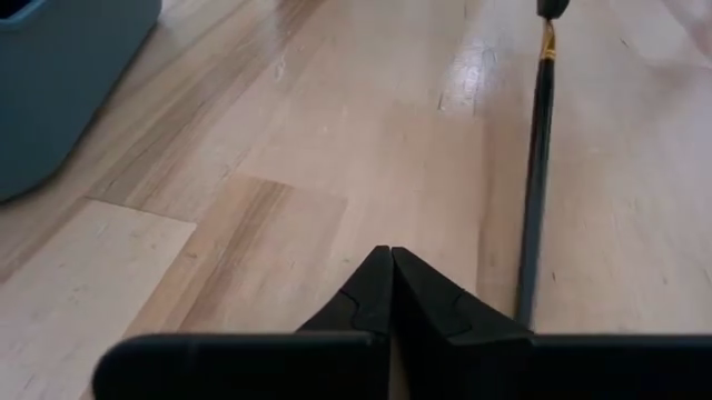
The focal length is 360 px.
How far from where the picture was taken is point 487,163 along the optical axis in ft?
0.482

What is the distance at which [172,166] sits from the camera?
0.137 meters

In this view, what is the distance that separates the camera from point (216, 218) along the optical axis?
0.122 m

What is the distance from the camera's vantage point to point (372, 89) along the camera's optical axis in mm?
180

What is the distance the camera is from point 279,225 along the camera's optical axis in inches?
4.78

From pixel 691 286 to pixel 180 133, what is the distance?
0.630 ft

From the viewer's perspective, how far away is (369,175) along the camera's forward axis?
13.9 centimetres

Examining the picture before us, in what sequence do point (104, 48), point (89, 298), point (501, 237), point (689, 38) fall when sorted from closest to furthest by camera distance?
point (89, 298) → point (501, 237) → point (104, 48) → point (689, 38)

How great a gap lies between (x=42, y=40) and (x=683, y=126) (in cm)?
26.4

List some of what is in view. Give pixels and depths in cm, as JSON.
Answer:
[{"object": "handle", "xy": [534, 189], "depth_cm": 13.5}]

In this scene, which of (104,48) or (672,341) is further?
(104,48)

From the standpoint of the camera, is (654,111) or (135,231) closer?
(135,231)

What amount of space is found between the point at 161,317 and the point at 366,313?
0.065 m

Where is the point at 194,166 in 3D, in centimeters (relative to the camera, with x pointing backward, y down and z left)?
(-13.8, -1.4, 6.3)

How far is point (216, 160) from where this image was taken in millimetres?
141

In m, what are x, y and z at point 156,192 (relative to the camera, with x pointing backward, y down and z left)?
(-0.128, -0.004, 0.073)

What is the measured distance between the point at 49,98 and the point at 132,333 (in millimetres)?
85

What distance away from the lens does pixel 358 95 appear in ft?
0.575
